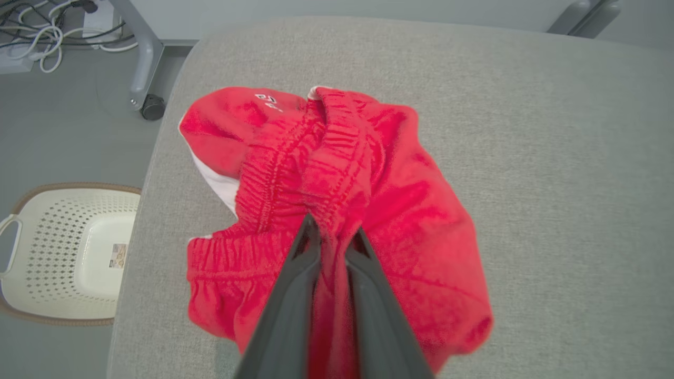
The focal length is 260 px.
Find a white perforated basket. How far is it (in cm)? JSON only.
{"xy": [73, 217], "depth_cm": 55.0}
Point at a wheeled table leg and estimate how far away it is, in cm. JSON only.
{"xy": [146, 103], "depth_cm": 64.5}
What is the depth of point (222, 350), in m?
0.196
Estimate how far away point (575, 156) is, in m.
0.228
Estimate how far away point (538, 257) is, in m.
0.203
